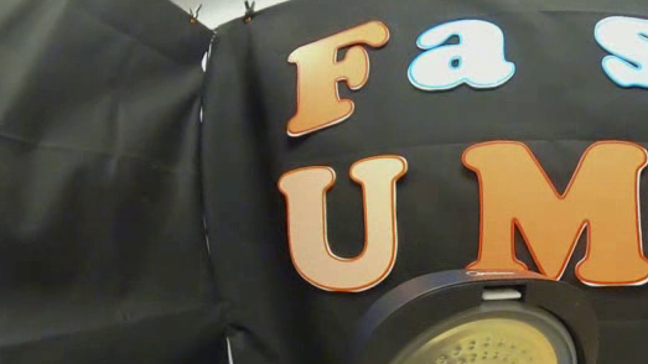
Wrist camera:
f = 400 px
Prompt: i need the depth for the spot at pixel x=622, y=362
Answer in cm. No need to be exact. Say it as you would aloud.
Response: Forty-seven centimetres.

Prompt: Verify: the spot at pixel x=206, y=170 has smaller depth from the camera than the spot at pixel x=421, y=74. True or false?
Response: False.

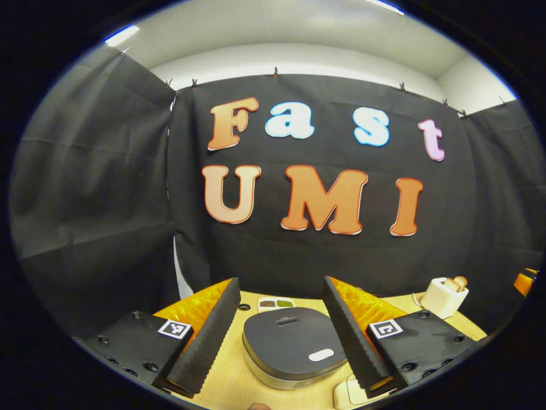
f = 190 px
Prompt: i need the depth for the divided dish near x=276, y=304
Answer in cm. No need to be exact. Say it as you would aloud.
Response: Sixty-six centimetres.

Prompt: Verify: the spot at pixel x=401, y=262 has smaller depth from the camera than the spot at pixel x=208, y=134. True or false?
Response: True.

